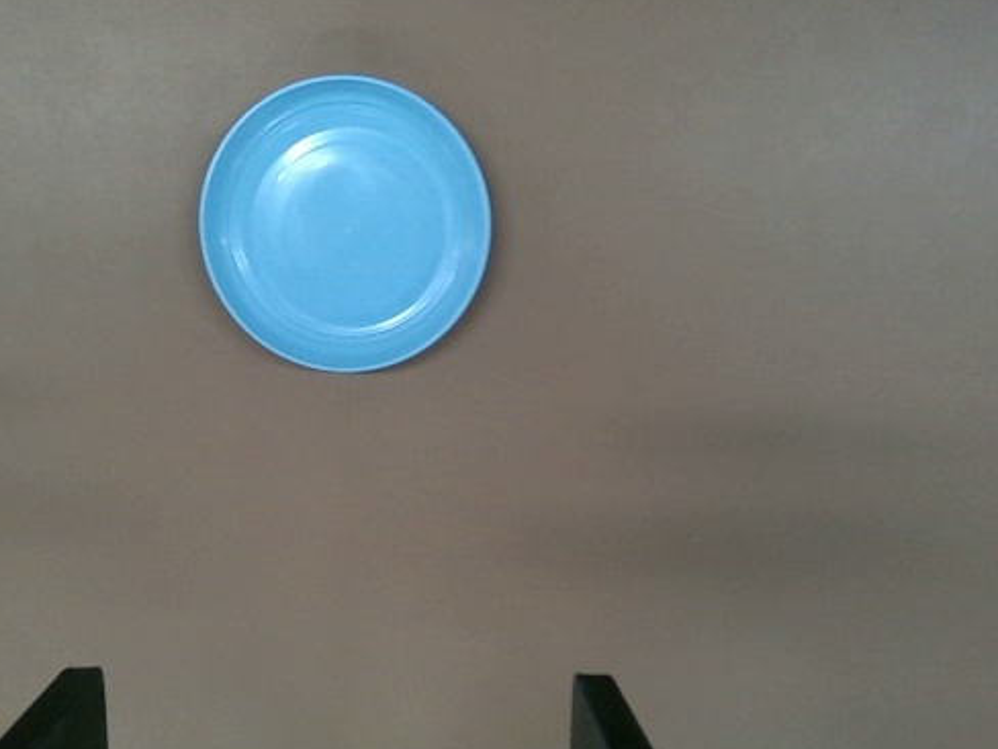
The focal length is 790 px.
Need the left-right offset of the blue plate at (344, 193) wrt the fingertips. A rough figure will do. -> 0.02 meters to the left.
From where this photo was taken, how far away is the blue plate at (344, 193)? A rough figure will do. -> 0.55 meters.
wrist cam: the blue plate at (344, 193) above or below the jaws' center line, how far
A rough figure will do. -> 0.16 meters up.
